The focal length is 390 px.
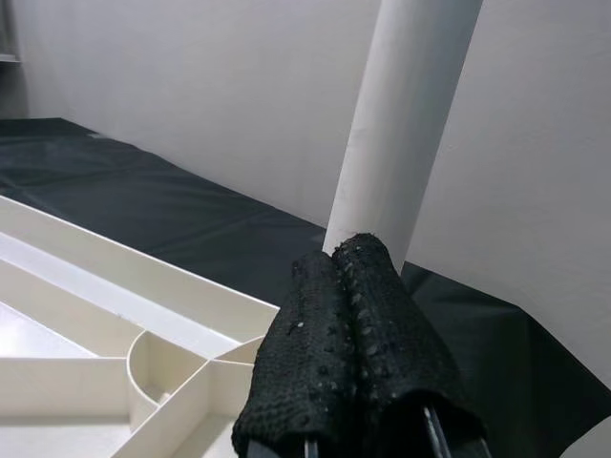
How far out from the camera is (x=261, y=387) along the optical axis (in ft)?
0.19

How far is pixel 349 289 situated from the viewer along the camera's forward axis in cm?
7.3

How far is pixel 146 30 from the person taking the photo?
76.6 centimetres

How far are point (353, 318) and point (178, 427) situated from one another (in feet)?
0.46

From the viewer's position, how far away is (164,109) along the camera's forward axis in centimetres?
78.8

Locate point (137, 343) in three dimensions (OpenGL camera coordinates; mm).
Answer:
(-84, -57, -193)

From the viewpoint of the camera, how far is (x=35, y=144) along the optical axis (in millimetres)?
786

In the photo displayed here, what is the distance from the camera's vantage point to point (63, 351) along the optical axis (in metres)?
0.22

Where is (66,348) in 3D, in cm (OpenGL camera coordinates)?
(-13.8, -6.9, -22.2)

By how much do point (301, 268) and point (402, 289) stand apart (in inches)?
0.90

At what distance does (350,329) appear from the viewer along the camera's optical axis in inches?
2.52

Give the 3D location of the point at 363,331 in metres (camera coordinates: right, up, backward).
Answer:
(0.009, -0.016, -0.062)

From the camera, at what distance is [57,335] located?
0.23 meters

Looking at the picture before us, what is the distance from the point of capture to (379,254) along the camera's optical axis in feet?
0.28
